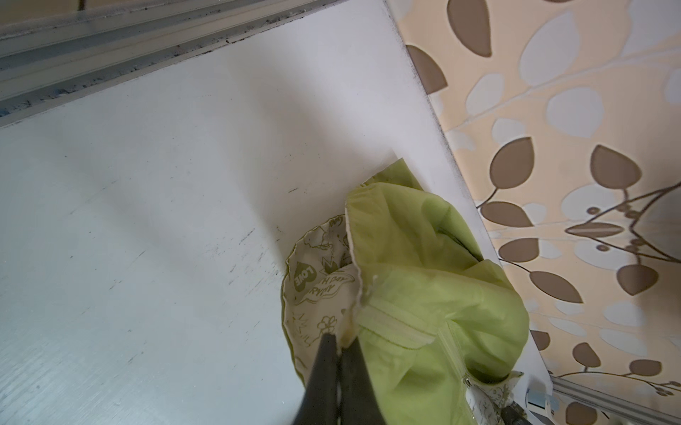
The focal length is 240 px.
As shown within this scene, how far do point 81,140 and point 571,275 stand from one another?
2.689 feet

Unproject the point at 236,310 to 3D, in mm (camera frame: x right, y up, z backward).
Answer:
(-96, -84, -219)

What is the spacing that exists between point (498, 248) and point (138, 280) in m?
0.70

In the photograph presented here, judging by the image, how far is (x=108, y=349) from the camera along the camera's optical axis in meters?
0.17

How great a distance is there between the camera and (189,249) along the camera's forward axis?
0.20m

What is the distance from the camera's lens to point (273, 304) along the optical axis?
241mm

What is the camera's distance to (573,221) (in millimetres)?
468

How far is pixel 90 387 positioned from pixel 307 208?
0.689 feet

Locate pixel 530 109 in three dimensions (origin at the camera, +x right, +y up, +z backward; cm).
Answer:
(33.0, 16.8, -41.1)

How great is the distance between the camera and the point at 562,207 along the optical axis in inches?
18.40

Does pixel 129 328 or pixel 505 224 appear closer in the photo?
pixel 129 328

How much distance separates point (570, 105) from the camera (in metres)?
0.38

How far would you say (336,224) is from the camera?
0.29m

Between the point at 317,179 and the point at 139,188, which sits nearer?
the point at 139,188

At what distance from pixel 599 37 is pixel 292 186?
45.8 centimetres

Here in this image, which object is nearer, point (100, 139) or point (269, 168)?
point (100, 139)

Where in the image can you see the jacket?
(424, 294)

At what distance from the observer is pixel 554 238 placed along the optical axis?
0.51 metres
